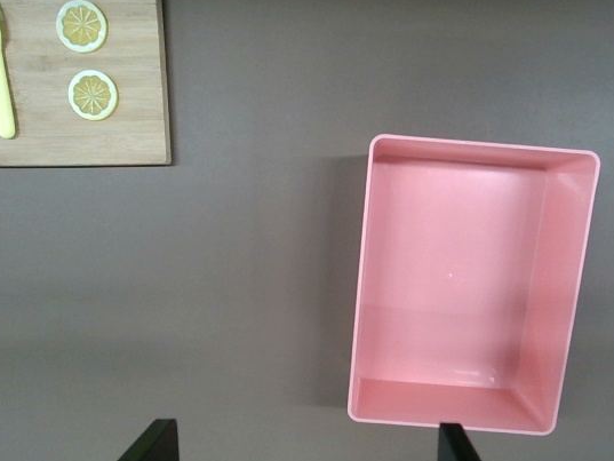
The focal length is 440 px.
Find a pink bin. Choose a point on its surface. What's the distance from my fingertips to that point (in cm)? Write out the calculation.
Where the fingertips would meet: pixel (312, 430), depth: about 16.4 cm
Pink bin: pixel (473, 239), depth: about 57.6 cm
Ahead = object depth - fingertip depth = 57.6 - 16.4 = 41.2 cm
Right of the fingertips: about 18.3 cm
Down from the fingertips: about -9.9 cm
Straight-line distance = sqrt(ahead^2 + right^2 + down^2) = sqrt(41.2^2 + 18.3^2 + (-9.9)^2) = 46.2 cm
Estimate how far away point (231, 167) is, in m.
0.56
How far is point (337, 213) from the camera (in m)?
0.57
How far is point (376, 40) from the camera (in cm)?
53.7
